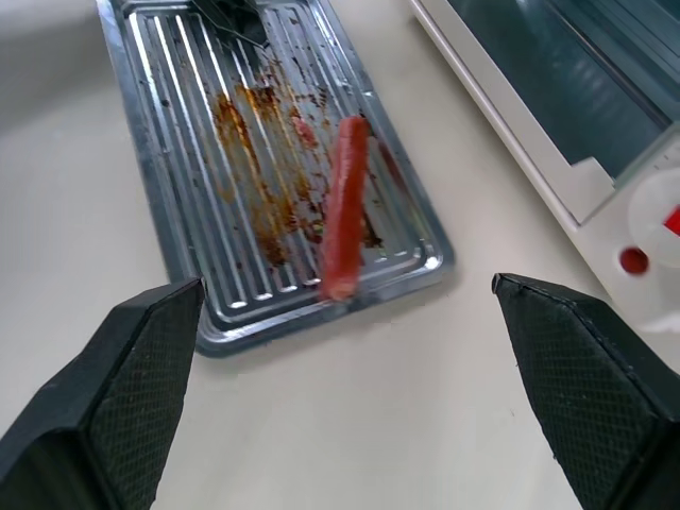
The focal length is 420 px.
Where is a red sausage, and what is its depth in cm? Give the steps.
Pixel: (343, 233)
Edges: (327, 206), (362, 209)
Span in the image = √((362 - 327)² + (209 - 206)²) = 35 px
Real span ≈ 1.9 cm
Distance from the camera = focal length · real span / span in the image = 420 · 1.9 / 35 = 22.8 cm
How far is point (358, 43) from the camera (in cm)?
32.8
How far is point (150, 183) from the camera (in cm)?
21.5
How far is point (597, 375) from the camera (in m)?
0.066
